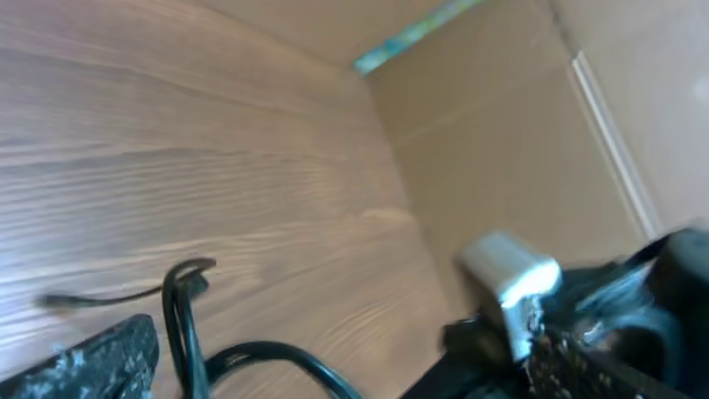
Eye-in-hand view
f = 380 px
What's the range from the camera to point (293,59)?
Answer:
Approx. 76.0 cm.
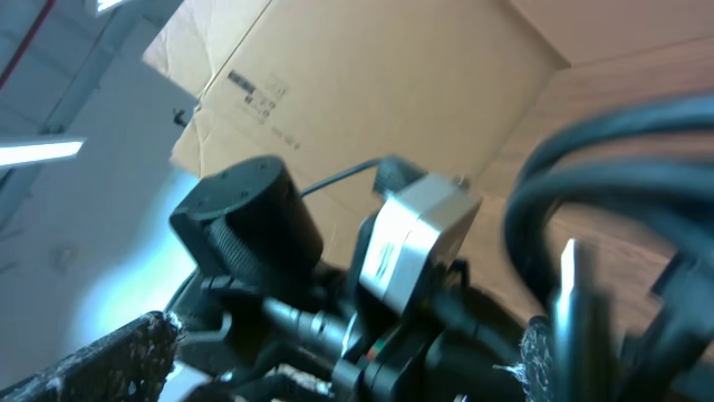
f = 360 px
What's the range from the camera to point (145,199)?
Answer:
Approx. 345.9 cm.
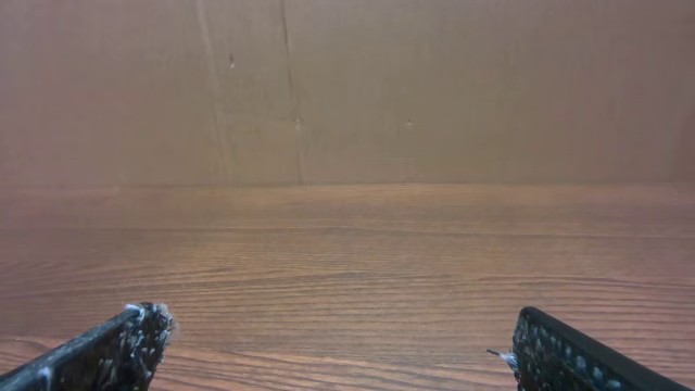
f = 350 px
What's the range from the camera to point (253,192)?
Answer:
Approx. 63.7 cm.
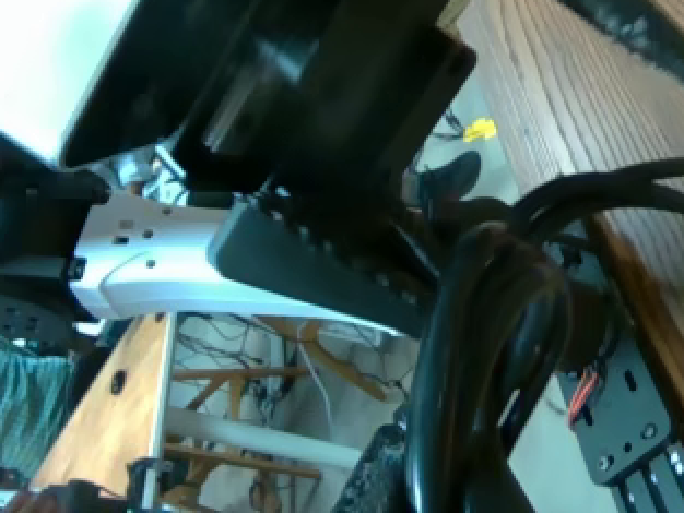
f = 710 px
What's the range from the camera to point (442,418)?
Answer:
Approx. 8.0 cm.
